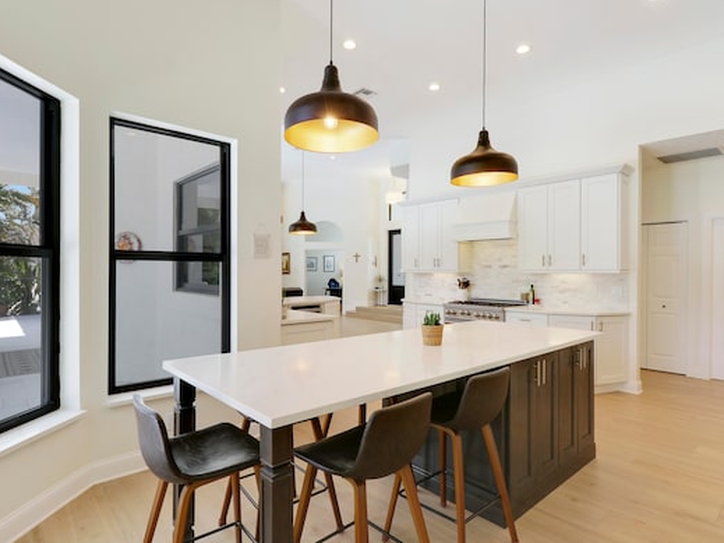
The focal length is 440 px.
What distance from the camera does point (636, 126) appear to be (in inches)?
187

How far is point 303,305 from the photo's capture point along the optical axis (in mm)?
6409

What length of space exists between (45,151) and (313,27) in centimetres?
253

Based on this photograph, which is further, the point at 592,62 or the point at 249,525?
the point at 592,62

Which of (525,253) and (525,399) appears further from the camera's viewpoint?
(525,253)

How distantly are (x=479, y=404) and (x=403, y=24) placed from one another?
348cm

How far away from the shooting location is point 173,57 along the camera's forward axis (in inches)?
119

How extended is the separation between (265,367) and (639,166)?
4716 mm

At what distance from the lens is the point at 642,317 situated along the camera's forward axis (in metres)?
5.85

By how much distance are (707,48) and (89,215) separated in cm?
556

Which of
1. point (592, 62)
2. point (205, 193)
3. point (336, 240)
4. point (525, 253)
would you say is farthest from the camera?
point (336, 240)

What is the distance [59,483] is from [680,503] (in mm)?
3569

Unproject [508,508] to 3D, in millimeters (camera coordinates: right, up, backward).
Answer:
(735, -1188, -2202)

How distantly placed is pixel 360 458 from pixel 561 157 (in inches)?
195

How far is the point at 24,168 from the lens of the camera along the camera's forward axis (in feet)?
8.26

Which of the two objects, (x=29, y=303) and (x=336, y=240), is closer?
(x=29, y=303)

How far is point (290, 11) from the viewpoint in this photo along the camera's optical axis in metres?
3.82

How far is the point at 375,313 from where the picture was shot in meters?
10.2

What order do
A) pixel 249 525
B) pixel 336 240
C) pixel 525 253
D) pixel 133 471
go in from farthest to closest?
1. pixel 336 240
2. pixel 525 253
3. pixel 133 471
4. pixel 249 525

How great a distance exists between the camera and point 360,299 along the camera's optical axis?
11.4 m

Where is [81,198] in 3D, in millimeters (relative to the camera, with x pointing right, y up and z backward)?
(-1665, 431, -2645)

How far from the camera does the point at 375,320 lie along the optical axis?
1022cm

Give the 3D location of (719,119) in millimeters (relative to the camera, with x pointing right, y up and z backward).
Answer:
(3435, 1461, -4202)
